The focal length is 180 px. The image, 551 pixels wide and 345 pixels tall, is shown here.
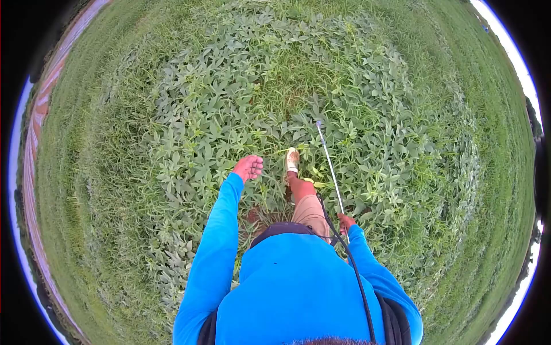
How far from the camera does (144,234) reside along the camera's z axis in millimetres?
1070

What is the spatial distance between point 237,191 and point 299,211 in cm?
31.1

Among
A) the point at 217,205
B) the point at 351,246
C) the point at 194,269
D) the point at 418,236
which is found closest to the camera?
the point at 194,269

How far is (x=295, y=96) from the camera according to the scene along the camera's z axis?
1241mm

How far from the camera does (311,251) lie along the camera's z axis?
0.384 m

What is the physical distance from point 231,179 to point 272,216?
2.601 feet

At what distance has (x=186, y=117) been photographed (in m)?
1.022

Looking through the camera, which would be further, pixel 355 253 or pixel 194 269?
pixel 355 253

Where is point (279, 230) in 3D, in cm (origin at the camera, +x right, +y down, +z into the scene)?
(-0.1, 16.3, 55.8)

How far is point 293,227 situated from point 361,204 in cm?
67.2

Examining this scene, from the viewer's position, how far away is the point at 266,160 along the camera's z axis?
1.159 m

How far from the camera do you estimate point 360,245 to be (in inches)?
20.76

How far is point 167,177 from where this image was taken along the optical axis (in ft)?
3.010

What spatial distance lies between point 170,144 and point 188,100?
12.46 inches

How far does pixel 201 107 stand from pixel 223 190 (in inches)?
32.29

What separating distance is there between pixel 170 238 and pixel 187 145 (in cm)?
68.1

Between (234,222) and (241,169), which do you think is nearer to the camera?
(234,222)

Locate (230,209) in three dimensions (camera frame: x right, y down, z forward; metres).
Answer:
(-0.141, 0.084, 0.493)

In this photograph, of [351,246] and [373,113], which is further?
[373,113]

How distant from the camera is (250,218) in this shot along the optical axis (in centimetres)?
137.5

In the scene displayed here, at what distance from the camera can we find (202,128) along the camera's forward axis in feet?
3.338

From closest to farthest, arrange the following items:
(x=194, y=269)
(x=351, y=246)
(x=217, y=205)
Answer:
(x=194, y=269), (x=217, y=205), (x=351, y=246)

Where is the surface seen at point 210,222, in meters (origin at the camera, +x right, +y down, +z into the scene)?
(-0.186, 0.114, 0.444)
